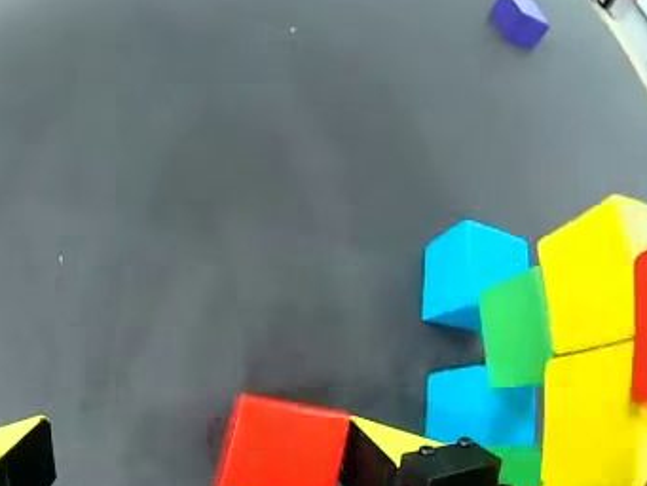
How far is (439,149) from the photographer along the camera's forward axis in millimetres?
181

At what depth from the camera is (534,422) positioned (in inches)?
4.37

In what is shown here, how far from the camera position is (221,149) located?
15.2cm

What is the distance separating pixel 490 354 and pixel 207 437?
0.302 ft

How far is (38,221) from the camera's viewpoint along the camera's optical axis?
12.2 cm

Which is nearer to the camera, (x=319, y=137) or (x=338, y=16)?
(x=319, y=137)

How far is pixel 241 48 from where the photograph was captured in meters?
0.18

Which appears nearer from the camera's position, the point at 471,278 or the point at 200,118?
the point at 471,278

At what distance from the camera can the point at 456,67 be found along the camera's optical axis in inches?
8.32

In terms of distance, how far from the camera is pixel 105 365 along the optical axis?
112 millimetres

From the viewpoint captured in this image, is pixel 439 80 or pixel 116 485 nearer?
pixel 116 485

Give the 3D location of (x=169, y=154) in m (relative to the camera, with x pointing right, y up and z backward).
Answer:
(-0.058, 0.035, -0.145)

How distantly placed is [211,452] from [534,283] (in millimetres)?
108

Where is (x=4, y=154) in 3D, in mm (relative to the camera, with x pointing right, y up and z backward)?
(-131, 42, -128)

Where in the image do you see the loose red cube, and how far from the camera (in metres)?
(281, 452), 0.091 metres

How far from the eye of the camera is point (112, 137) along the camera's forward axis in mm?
142

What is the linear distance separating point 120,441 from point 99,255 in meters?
0.07

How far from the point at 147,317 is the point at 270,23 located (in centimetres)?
15.9
